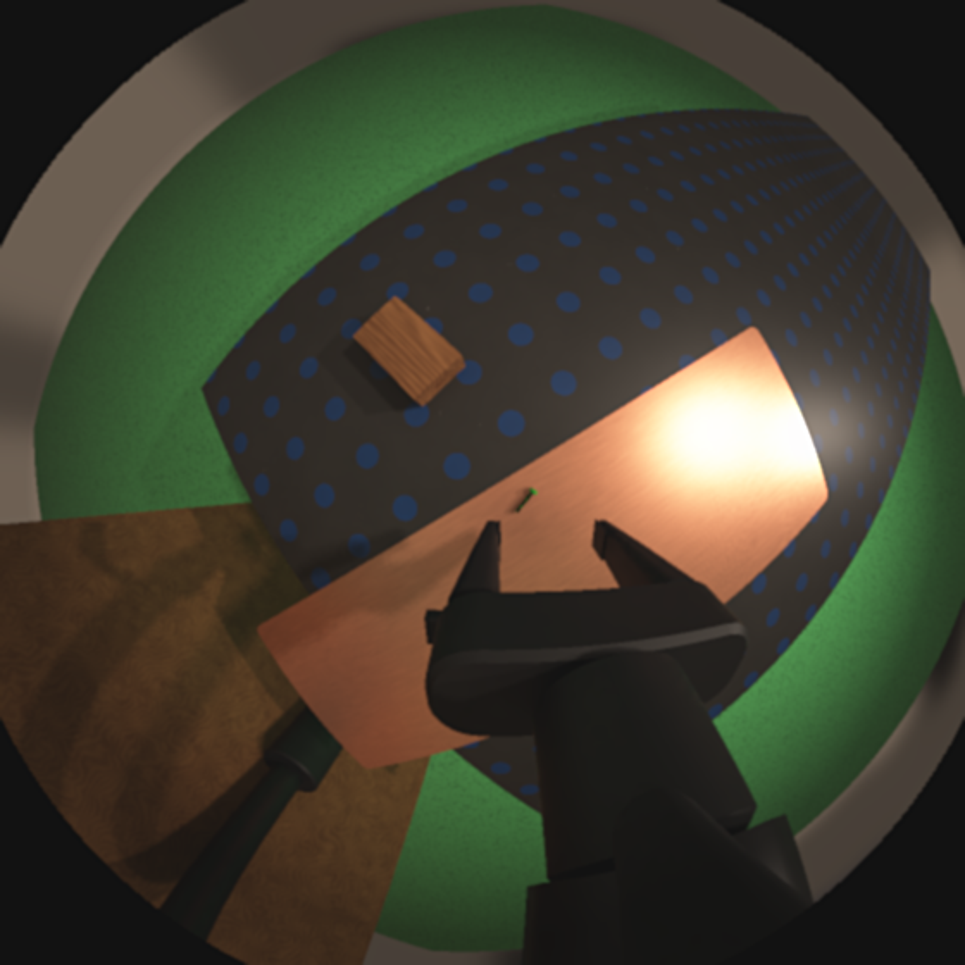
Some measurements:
**I need the distance between the fingertips and the block. Tell me briefly.**
About 17.9 cm straight-line.

**Gripper needs to face the spot at (436, 302). What's the shift across and up/down? Tell me briefly.**
Correction is 8.1 cm to the left and 16.2 cm up.

**Fingers closer to the spot at (717, 236) or the spot at (305, 617)? Tell me briefly.**
Closer one's the spot at (305, 617).

**Along the gripper's axis, how far is the spot at (436, 302) ahead of the jaws? Tell me briefly.**
14.5 cm along the approach axis.

